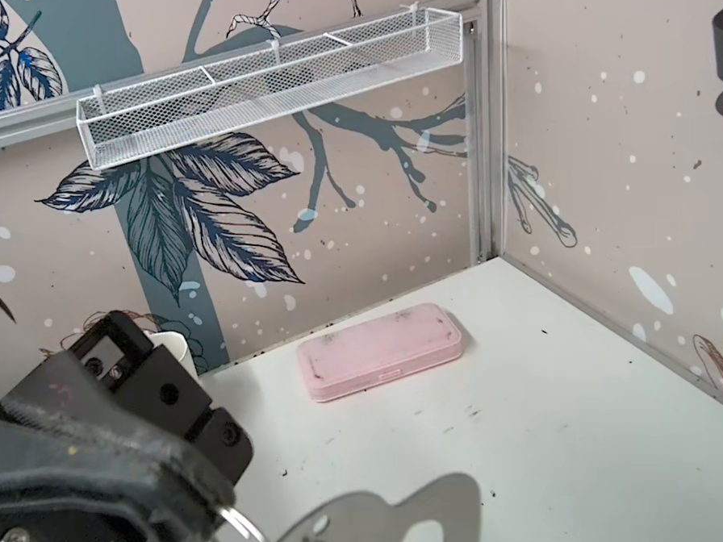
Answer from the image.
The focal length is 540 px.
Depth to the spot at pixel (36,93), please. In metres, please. ~0.571 m
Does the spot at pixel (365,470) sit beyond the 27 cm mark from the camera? yes
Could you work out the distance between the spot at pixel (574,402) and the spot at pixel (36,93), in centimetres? ~68.1 cm
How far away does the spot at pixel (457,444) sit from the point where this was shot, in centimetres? ~60.2 cm
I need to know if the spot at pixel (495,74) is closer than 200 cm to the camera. yes
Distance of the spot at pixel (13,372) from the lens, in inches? ~6.2 in
